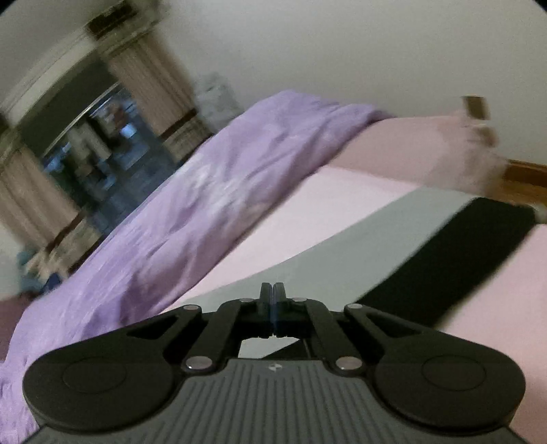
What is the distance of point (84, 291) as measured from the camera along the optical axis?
1.699ft

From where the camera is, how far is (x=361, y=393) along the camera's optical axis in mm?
45

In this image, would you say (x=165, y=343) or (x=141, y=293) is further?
(x=141, y=293)

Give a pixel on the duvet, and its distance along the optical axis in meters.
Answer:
(171, 222), 0.505 meters

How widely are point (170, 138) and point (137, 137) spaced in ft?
3.189

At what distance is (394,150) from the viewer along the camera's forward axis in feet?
1.166

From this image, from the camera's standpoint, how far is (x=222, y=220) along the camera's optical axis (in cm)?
39.6

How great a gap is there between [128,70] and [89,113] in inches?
34.60

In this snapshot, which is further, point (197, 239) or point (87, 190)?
point (87, 190)

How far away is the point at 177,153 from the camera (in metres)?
2.191

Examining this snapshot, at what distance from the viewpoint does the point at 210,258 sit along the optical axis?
1.284 ft

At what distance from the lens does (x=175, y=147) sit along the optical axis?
7.118 ft

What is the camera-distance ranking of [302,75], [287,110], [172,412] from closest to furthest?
[172,412] < [287,110] < [302,75]

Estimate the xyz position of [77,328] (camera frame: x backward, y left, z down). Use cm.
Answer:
(-43.3, 47.4, 23.6)

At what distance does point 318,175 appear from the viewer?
0.415 meters

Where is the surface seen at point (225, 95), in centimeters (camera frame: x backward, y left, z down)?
(-203.0, 45.9, -120.0)

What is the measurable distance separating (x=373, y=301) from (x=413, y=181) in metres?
0.169

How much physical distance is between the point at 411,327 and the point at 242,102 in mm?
2253
